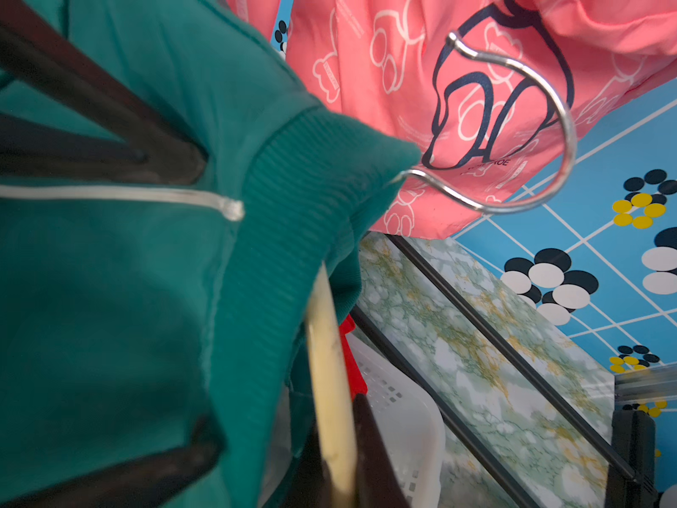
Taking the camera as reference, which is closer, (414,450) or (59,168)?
(59,168)

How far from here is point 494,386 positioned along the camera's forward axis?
47.5 cm

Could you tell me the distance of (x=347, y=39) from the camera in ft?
0.61

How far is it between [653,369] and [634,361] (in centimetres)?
2.7

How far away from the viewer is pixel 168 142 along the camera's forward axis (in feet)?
0.25

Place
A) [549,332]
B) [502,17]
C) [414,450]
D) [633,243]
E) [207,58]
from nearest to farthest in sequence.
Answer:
[207,58] → [502,17] → [414,450] → [633,243] → [549,332]

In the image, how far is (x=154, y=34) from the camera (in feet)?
0.26

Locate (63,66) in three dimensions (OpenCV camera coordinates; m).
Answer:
(-0.057, -0.036, 0.057)

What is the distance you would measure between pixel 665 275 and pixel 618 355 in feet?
0.62

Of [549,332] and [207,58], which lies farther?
[549,332]

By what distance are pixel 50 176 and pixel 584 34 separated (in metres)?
0.23

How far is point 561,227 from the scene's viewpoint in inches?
18.92

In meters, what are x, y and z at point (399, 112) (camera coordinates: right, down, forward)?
(0.042, -0.092, 0.197)

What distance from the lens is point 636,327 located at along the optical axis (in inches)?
19.71

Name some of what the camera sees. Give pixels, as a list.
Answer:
- pale wooden hanger bar (328,374)

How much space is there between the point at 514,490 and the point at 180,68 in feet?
1.74

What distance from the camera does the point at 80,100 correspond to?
6.3 cm

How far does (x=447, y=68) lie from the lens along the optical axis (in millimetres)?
182
